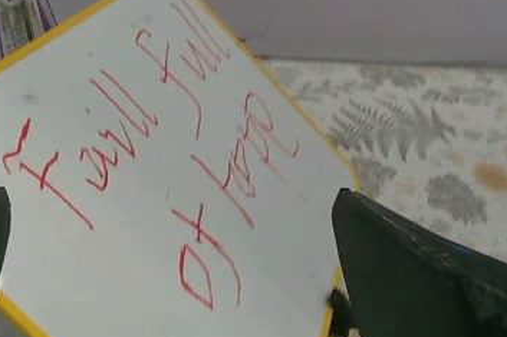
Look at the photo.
Shifting the gripper to the camera's left: is that moving closer to the small purple block near [2, 12]? -> Yes
With the camera turning rightward, would whatever is at the centre of the current view leave the shot later or earlier than the small purple block near [2, 12]? -> Later
